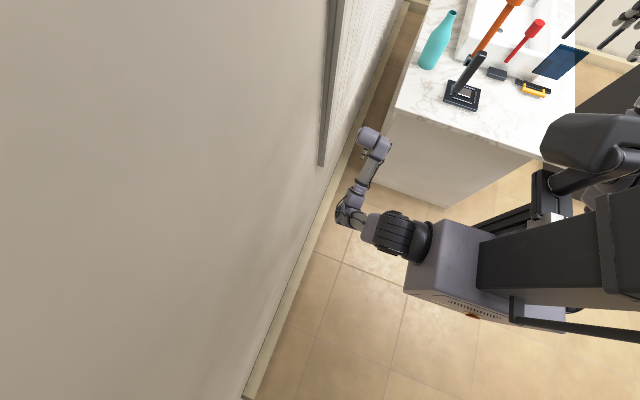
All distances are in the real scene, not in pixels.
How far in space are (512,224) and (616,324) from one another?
2151 mm

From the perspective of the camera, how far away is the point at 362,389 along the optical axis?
57.66 inches

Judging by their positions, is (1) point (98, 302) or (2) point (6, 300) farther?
(1) point (98, 302)

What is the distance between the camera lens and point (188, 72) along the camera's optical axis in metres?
0.19

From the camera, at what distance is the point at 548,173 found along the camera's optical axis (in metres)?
0.48

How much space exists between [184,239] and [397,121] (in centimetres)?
124.8

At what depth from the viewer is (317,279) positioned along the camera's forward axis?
1675 mm

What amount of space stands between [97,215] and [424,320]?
6.106ft

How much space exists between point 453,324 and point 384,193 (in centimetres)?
101.0

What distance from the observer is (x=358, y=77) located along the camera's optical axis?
3.331ft

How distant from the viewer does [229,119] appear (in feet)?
0.88

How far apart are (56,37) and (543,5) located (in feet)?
6.66

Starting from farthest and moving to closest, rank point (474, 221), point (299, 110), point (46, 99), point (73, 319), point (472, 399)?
1. point (474, 221)
2. point (472, 399)
3. point (299, 110)
4. point (73, 319)
5. point (46, 99)

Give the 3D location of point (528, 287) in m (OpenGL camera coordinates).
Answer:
(0.347, -0.146, -0.402)

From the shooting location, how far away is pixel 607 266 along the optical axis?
0.29 m

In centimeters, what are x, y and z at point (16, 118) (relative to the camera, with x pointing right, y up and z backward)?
(-13.5, 3.6, -10.7)

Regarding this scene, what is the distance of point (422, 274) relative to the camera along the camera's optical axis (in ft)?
1.95

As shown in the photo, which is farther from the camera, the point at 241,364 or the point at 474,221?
the point at 474,221

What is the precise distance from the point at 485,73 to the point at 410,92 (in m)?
0.43

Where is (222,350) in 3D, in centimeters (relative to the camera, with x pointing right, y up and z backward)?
(-24.6, -37.9, -61.0)

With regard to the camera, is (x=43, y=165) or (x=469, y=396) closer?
(x=43, y=165)

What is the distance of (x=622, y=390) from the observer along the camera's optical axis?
1.53 metres

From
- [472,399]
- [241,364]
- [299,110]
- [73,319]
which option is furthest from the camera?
[472,399]
